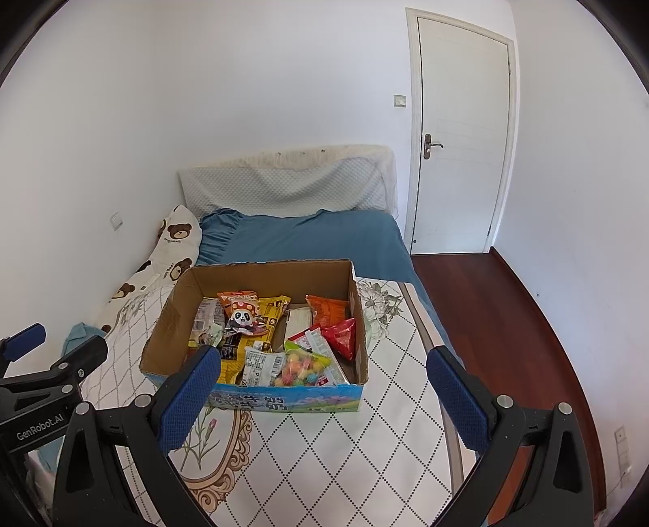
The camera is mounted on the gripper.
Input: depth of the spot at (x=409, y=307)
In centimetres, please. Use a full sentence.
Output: From the lens, the spot at (x=409, y=307) is about 52.7 cm away.
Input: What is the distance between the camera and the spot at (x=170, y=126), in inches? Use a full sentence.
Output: The spot at (x=170, y=126) is at a depth of 53.7 in.
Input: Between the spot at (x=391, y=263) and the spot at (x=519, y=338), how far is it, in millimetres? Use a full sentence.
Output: The estimated distance from the spot at (x=391, y=263) to the spot at (x=519, y=338) is 1111 mm.
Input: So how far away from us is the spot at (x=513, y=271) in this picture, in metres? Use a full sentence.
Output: The distance between the lens and the spot at (x=513, y=271) is 1.720 m.
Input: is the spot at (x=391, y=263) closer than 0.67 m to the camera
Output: No
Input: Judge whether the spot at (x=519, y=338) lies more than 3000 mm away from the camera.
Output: No
